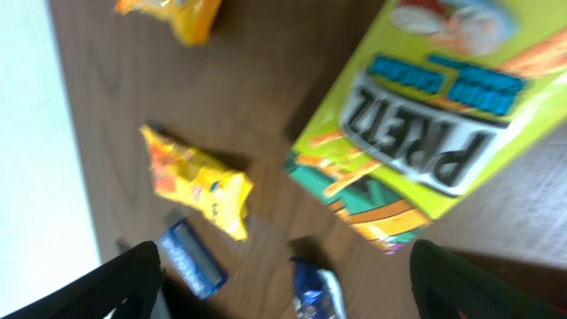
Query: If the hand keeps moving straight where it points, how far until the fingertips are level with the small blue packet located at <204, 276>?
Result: 13.4 cm.
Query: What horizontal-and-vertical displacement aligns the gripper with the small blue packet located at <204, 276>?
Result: 7.6 cm to the left; 14.9 cm down.
